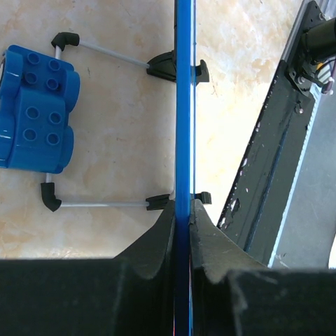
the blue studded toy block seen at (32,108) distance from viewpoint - 22.4 cm.
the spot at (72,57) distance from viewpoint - 28.3 cm.
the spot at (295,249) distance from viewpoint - 48.7 cm.
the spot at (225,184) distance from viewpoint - 40.1 cm.
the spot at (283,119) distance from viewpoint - 49.0 cm.
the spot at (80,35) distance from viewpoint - 28.8 cm.
